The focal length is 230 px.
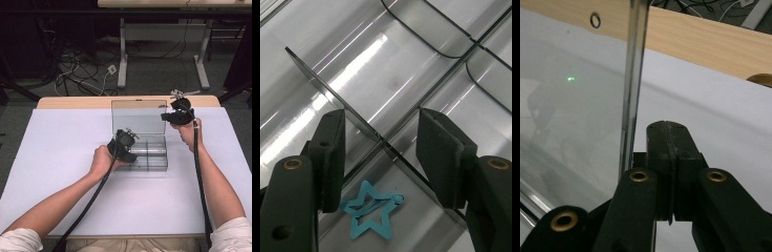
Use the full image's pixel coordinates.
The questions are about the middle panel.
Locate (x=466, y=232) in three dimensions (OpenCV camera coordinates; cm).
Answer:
(3.8, 5.0, 11.0)

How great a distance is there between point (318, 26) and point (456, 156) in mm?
106

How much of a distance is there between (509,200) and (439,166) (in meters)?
0.03

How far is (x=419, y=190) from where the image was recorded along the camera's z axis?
0.369 feet

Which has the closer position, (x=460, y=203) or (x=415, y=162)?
(x=460, y=203)

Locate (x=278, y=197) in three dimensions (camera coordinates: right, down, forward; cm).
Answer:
(-2.4, 1.6, 4.9)

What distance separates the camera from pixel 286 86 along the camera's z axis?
119 mm

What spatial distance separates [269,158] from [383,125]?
0.199ft

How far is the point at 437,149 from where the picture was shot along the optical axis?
0.08 m

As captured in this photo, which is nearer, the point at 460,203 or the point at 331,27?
the point at 460,203

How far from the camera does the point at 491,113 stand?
122 mm

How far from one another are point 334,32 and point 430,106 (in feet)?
0.22

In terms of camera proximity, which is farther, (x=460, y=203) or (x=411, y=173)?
(x=411, y=173)

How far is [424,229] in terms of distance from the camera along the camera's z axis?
10.9cm

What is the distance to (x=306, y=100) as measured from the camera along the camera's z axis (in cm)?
11.9

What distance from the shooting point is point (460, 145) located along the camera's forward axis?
67 mm

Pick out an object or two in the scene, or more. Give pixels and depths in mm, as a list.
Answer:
- smoky divider (353, 112): 108 mm
- teal star-shaped hair clip (371, 209): 106 mm

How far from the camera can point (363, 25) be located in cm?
12.8
